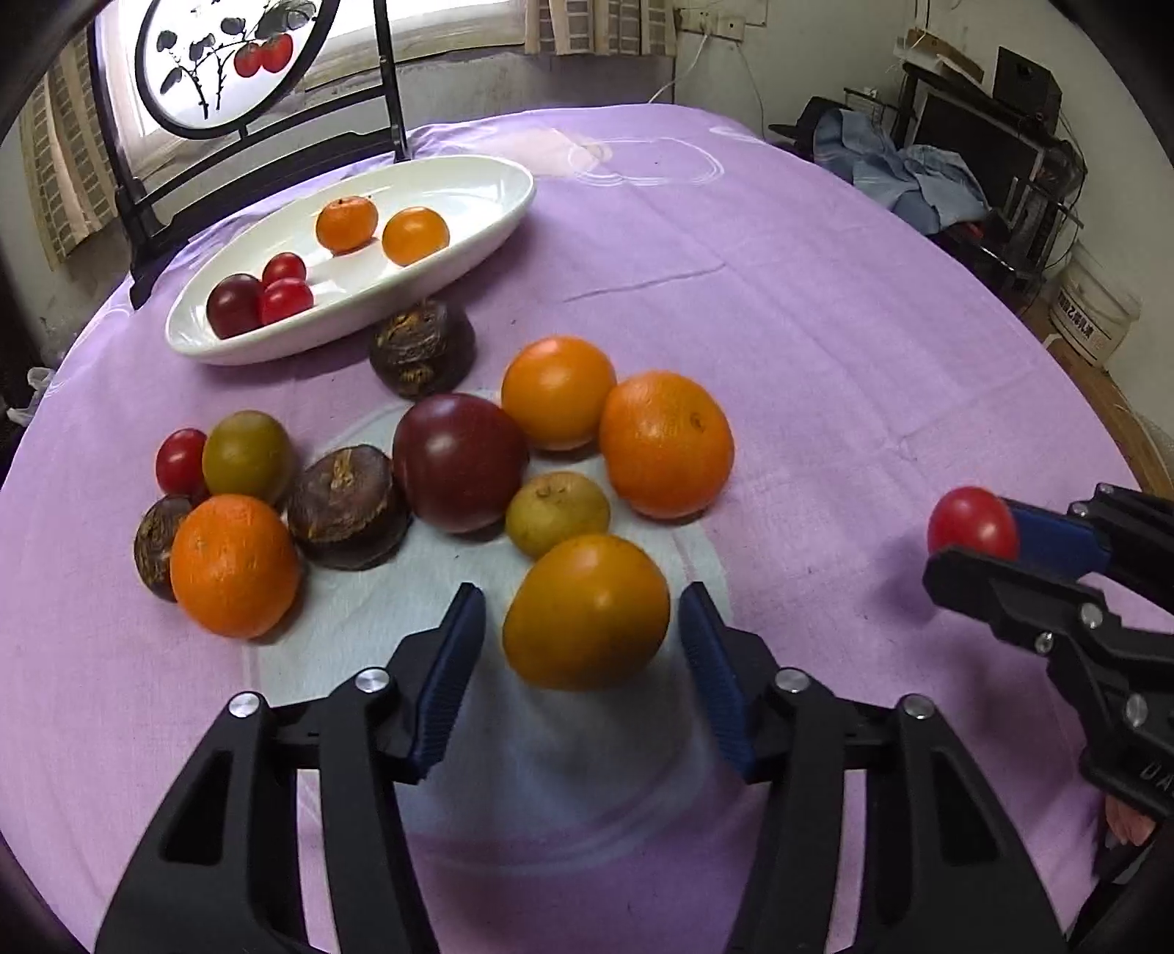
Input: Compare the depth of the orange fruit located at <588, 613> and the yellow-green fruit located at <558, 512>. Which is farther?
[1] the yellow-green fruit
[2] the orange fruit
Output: [1] the yellow-green fruit
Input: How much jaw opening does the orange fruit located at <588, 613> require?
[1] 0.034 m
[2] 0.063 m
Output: [1] 0.034 m
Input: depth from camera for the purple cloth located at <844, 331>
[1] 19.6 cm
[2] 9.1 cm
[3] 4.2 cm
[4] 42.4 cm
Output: [1] 19.6 cm
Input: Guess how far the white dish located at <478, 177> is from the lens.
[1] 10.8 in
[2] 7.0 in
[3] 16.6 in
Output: [1] 10.8 in
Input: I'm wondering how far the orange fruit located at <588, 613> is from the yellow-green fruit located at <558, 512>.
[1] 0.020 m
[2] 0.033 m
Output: [2] 0.033 m
